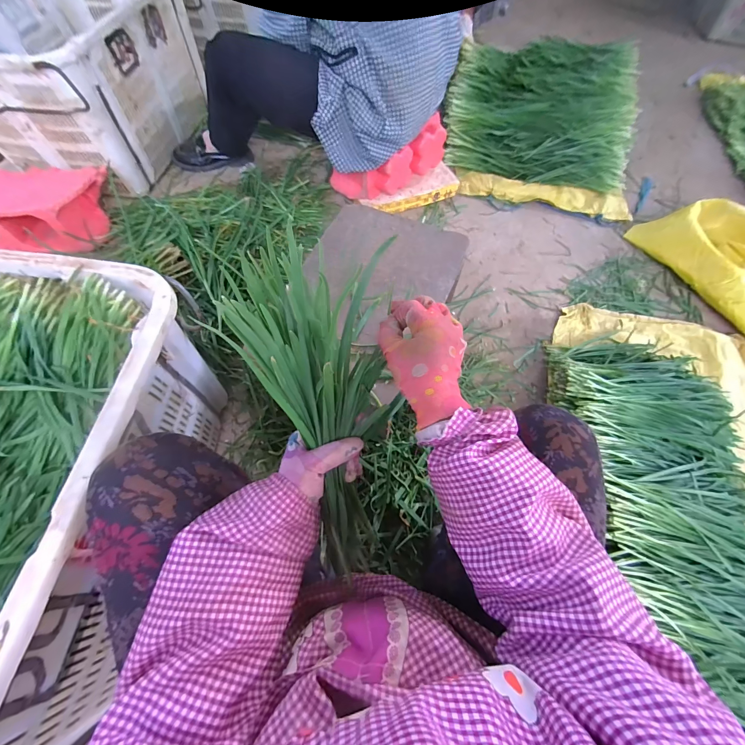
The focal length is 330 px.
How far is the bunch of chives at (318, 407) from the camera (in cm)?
35.9
